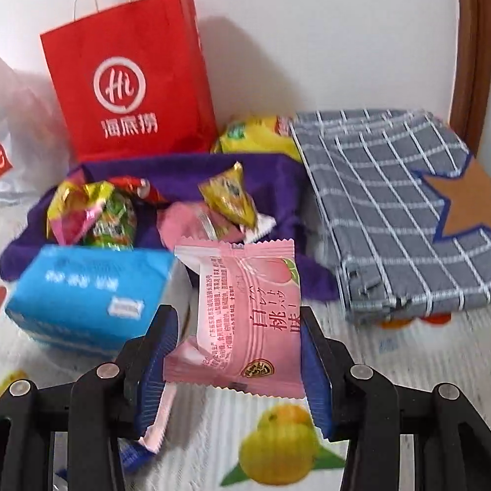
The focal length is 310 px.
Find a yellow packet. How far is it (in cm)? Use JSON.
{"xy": [224, 192], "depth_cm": 29.9}
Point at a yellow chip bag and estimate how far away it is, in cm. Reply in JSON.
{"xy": [260, 132], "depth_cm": 43.6}
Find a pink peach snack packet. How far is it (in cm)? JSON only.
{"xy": [243, 347], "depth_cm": 10.3}
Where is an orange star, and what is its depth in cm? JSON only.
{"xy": [474, 206], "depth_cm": 27.9}
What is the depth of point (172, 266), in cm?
23.4
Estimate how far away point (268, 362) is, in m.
0.102
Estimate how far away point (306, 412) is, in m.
0.187
